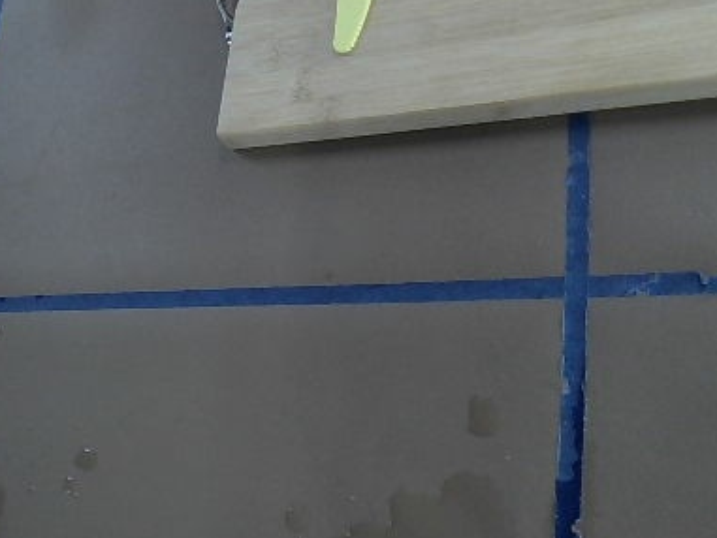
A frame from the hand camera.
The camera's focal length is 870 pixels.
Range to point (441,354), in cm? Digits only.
40.2

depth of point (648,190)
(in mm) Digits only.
393

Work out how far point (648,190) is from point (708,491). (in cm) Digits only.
13.0

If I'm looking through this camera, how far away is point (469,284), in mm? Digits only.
409

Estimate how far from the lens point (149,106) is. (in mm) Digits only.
524

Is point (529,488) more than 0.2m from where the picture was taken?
Yes

